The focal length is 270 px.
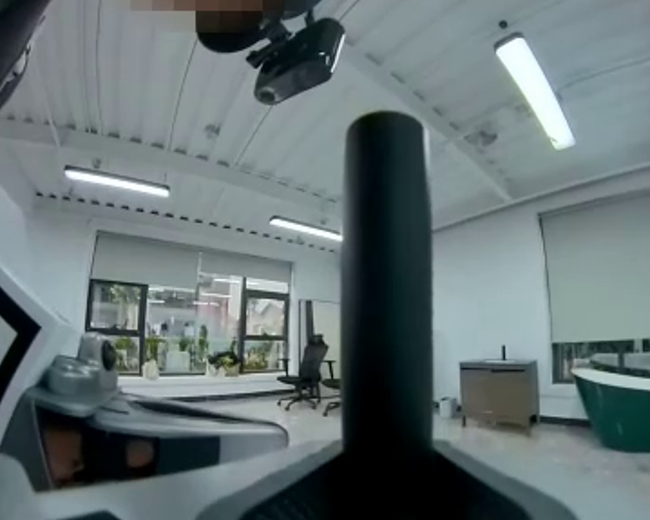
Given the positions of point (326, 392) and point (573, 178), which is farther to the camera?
point (326, 392)

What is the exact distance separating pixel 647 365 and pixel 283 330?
5.372 meters

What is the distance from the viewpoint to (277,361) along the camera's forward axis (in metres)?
4.890

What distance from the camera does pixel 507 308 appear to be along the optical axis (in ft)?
8.848

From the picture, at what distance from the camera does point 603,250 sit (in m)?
1.937

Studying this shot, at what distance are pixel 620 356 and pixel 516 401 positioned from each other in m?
1.234

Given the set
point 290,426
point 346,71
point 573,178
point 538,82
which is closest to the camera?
point 538,82

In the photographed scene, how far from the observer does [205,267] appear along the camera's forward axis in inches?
184.44

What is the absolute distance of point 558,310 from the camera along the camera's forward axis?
2.226 metres

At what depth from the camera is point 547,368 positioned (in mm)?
2148

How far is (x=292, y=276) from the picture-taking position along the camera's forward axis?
208.04 inches

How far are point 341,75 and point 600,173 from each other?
2.682 m

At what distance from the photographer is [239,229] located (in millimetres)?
4759

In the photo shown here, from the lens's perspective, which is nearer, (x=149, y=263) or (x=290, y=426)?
(x=290, y=426)

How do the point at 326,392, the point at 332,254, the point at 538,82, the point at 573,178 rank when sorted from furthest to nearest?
the point at 332,254 → the point at 326,392 → the point at 573,178 → the point at 538,82

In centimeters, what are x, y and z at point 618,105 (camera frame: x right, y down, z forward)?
(223.2, -141.6, 131.7)

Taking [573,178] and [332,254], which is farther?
[332,254]

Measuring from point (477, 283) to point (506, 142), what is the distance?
1.756 m

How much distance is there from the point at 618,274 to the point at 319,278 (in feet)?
15.373

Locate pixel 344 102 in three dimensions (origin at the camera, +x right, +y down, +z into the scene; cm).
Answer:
(11.1, -124.8, 208.0)

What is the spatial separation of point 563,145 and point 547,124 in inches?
12.78

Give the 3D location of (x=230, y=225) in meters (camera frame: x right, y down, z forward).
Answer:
(-1.539, -0.573, 4.583)

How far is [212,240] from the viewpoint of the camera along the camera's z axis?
4.705m
